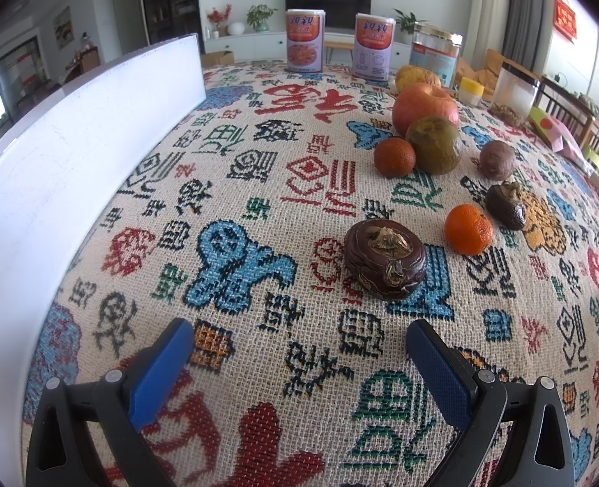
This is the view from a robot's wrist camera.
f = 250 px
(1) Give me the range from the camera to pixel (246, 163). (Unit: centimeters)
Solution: 19.1 cm from the camera.
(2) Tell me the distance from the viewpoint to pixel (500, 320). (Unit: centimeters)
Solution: That's 10.9 cm.
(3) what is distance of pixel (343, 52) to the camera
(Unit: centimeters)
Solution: Somewhere near 199.9 cm.
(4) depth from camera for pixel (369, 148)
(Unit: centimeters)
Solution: Looks like 20.8 cm.
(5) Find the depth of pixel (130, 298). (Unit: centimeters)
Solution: Depth: 12.0 cm.
